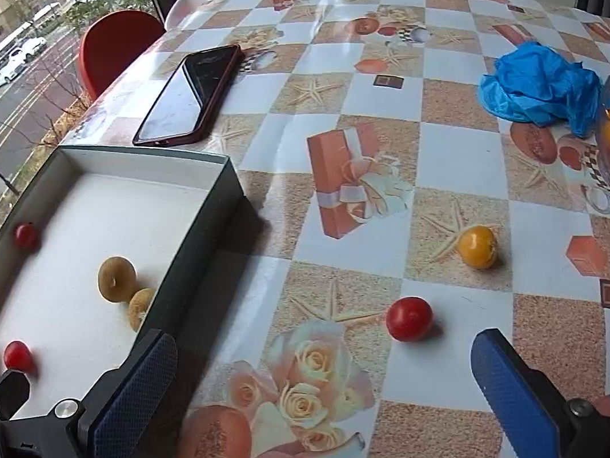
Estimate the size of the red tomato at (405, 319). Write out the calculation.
Actual size ≈ 2.2 cm
Edges: (385, 319), (432, 319)
Size in the image = 432 - 385 = 47 px
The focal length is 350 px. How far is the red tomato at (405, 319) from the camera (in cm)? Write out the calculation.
Distance from the camera = focal length · actual size / size in the image = 350 · 2.2 / 47 = 16.4 cm
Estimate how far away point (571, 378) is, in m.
0.141
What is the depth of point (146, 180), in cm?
25.9
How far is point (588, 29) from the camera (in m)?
0.348
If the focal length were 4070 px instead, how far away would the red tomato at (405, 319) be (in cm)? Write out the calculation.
Distance from the camera = focal length · actual size / size in the image = 4070 · 2.2 / 47 = 190.5 cm
